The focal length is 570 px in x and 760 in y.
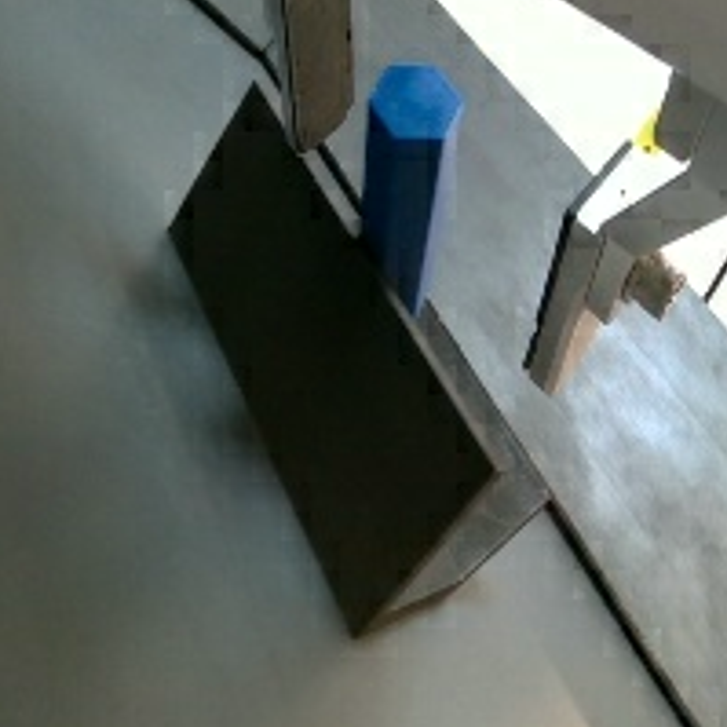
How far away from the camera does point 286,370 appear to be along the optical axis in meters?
0.161

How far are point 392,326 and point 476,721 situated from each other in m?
0.087

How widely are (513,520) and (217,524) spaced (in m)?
0.107

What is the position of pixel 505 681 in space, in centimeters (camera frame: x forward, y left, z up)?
(18.6, -4.6, -7.8)

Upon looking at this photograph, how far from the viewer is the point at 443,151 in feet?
0.426

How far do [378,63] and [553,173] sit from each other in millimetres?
176

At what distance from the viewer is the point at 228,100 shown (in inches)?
13.80

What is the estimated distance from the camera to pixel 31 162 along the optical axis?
0.158 meters

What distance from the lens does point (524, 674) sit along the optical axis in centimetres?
19.9

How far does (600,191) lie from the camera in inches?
4.20

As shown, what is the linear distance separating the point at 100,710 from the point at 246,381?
0.088 meters

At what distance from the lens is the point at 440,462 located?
135 mm

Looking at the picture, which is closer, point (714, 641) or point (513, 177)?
point (714, 641)

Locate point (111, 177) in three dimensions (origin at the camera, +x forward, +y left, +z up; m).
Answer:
(0.186, 0.081, 0.045)

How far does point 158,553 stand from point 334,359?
5.8cm

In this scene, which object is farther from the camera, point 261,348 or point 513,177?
point 513,177

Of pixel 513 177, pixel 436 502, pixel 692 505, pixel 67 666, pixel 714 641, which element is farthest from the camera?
pixel 513 177

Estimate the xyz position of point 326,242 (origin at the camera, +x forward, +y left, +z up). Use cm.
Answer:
(15.8, 1.0, 2.5)

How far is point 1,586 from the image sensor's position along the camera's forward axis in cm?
8.8

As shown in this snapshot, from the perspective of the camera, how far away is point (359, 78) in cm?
50.7

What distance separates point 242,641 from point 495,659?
0.105 metres

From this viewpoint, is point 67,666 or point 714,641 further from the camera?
point 714,641

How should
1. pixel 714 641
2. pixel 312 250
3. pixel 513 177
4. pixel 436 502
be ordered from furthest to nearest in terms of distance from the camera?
pixel 513 177
pixel 714 641
pixel 312 250
pixel 436 502
